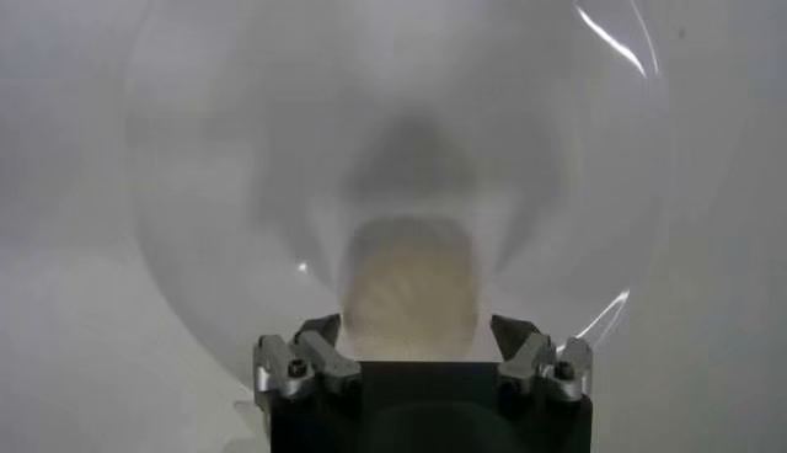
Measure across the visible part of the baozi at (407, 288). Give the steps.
Real size ≈ 8.5 cm
Endpoints: (342, 288), (476, 288)
Size in pixels = 476 - 342 = 134 px
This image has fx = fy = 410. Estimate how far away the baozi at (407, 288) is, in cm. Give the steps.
Depth = focal length * real size / size in pixels = 410 * 8.5 / 134 = 26.0 cm
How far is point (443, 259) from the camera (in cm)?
25.7
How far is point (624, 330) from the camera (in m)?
0.28
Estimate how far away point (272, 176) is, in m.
0.24
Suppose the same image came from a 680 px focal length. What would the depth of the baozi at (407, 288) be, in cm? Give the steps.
Depth = focal length * real size / size in pixels = 680 * 8.5 / 134 = 43.1 cm
